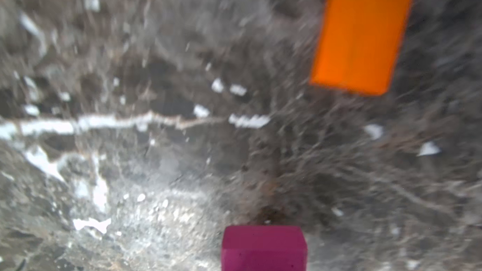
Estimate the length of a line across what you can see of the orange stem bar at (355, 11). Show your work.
Real size ≈ 3.1 cm
Endpoints: (325, 5), (406, 23)
Size in the image = √((406 − 325)² + (23 − 5)²) = 83 px
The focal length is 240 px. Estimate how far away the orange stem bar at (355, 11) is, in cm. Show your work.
Distance from the camera = focal length × real size ÷ size in the image = 240 × 3.1 ÷ 83 = 9.0 cm
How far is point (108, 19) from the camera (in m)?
0.100
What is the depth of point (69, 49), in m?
0.102
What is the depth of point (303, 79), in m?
0.106
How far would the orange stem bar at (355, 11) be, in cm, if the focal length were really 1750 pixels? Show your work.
Distance from the camera = focal length × real size ÷ size in the image = 1750 × 3.1 ÷ 83 = 65.4 cm
